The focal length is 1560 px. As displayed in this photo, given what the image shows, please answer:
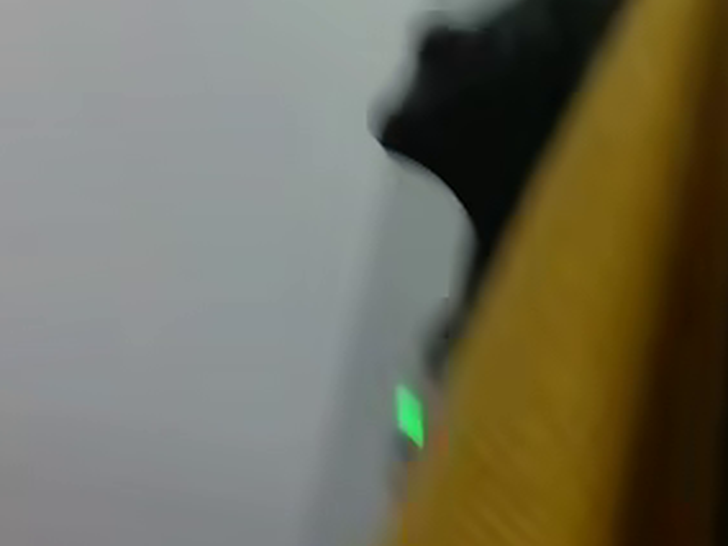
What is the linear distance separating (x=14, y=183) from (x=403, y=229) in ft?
0.65

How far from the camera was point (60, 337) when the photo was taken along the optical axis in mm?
767

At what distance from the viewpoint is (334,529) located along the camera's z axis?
778 mm

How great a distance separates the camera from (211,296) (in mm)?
783

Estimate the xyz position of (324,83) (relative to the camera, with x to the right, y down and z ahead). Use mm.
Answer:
(-21, -99, 808)

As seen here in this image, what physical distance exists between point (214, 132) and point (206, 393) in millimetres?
133

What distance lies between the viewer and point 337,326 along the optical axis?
79.1 cm

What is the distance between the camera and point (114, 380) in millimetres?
768

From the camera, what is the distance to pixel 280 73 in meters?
0.81

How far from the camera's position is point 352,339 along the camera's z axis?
79.3 centimetres

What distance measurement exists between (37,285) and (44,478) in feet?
0.30

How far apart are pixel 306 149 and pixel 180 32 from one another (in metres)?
0.09

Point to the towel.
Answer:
(578, 449)

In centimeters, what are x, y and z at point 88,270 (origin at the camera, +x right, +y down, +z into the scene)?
(-13.5, -0.1, 77.4)

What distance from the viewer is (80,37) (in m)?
0.79
